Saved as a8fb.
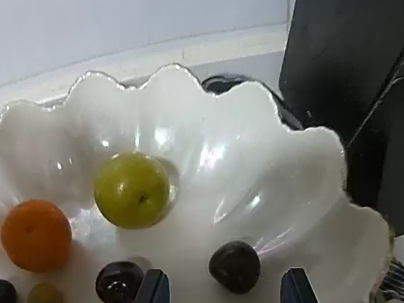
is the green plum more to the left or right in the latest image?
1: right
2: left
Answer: 2
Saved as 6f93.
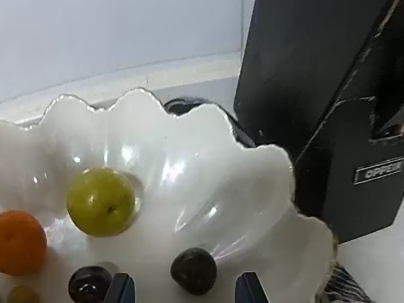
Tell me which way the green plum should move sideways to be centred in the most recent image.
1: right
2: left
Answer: 1
